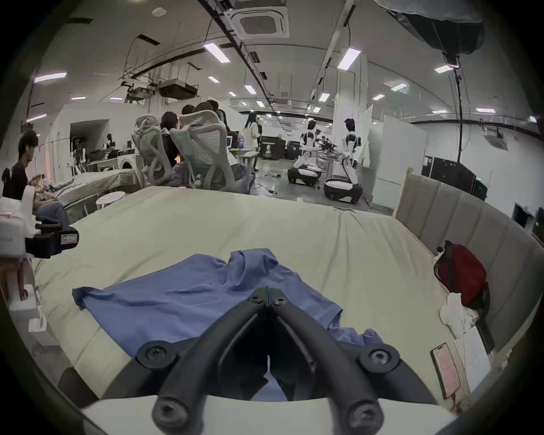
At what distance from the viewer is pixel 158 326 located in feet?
0.729

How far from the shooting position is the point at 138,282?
0.987ft

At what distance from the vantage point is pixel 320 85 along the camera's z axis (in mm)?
5137

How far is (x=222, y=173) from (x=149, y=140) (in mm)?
863

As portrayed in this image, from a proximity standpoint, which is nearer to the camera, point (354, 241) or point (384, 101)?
point (354, 241)

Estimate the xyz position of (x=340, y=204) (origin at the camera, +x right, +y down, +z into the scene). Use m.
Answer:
(1.185, -0.230, 2.605)

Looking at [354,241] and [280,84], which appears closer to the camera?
[354,241]

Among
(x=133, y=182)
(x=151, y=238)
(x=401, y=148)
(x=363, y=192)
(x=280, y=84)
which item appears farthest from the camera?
(x=280, y=84)

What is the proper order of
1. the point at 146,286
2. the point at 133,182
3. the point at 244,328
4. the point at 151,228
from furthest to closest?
the point at 133,182, the point at 151,228, the point at 146,286, the point at 244,328

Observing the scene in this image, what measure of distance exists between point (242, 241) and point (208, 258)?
0.152 metres

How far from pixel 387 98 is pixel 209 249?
8.469 meters

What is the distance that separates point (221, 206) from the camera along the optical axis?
0.836 meters

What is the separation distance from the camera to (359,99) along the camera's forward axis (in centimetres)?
407.5

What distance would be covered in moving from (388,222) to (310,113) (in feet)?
24.644

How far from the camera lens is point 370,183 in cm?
277.4

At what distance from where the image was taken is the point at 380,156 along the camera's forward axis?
2.358 metres

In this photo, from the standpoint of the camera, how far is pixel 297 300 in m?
0.342

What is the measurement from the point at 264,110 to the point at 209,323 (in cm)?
856.1

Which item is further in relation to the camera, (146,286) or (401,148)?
(401,148)

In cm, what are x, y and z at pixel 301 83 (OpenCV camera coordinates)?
(133.7, -618.6, 565.3)

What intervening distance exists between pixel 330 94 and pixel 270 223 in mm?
7113

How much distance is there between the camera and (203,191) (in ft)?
3.474

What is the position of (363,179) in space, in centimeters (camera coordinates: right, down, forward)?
(199.7, -82.4, 310.6)
